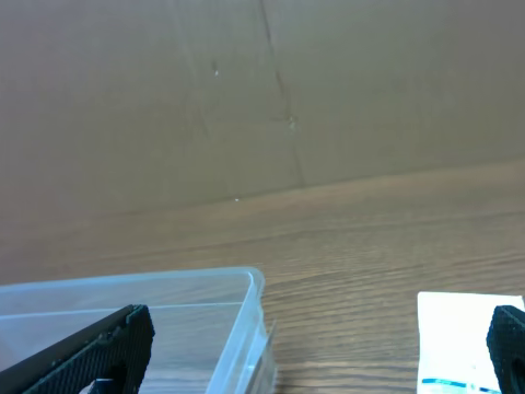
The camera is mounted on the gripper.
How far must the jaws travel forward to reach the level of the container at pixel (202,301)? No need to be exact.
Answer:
~16 cm
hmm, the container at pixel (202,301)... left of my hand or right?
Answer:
left
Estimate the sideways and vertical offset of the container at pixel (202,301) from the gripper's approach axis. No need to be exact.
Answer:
left 10 cm, down 14 cm
